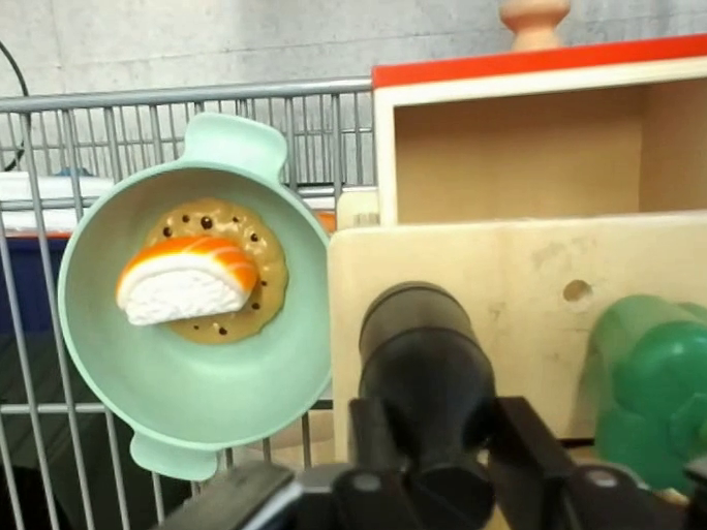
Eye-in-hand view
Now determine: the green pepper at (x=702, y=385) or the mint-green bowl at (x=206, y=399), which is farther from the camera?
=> The mint-green bowl.
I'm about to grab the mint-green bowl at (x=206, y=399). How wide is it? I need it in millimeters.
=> 118 millimeters.
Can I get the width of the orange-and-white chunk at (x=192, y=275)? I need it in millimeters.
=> 32 millimeters.
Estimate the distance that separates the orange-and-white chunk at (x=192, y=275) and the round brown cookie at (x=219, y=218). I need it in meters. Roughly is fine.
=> 0.04 meters.
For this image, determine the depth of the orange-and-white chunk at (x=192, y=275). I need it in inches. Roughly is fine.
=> 12 inches.
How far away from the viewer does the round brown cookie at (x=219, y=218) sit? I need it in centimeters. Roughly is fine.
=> 33 centimeters.
